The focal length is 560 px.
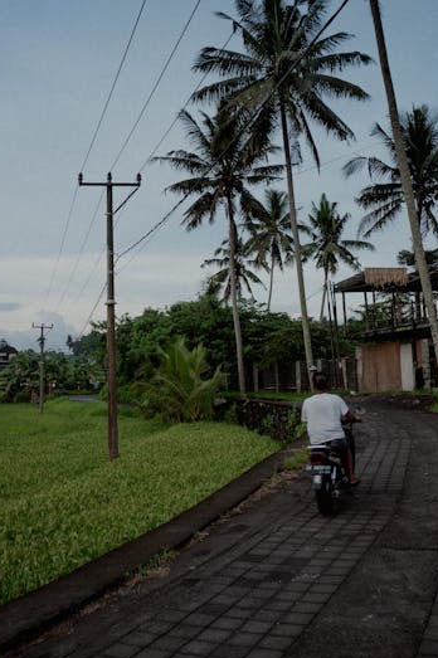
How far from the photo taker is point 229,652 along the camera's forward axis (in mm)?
3216

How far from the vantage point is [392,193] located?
2640cm

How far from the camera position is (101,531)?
6.02m

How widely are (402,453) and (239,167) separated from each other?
18.2 metres

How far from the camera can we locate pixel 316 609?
12.1 ft

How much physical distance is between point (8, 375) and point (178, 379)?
121 feet

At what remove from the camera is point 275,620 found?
3.59m

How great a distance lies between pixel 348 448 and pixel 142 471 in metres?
3.67

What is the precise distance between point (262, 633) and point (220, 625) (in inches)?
11.7

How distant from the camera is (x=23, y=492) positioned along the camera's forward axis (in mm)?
9659

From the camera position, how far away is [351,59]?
18.8 metres

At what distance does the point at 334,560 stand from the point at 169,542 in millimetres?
1677

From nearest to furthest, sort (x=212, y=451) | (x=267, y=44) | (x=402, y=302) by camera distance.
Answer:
1. (x=212, y=451)
2. (x=267, y=44)
3. (x=402, y=302)

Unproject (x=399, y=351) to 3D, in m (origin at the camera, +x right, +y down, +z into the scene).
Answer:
(8.77, 1.06, 27.83)

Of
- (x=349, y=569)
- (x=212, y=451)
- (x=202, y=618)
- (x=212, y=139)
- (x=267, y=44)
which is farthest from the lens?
(x=212, y=139)

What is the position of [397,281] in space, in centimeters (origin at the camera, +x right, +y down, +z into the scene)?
(784, -214, 2500)

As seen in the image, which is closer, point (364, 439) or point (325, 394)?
point (325, 394)

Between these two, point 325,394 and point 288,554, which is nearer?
point 288,554

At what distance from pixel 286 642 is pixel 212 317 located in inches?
1064

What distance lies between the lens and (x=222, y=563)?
4.90 m

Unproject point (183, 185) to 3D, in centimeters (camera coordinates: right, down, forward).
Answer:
(-162, -649, 2506)

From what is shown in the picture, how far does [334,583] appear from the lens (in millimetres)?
4139

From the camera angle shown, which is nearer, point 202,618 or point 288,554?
point 202,618
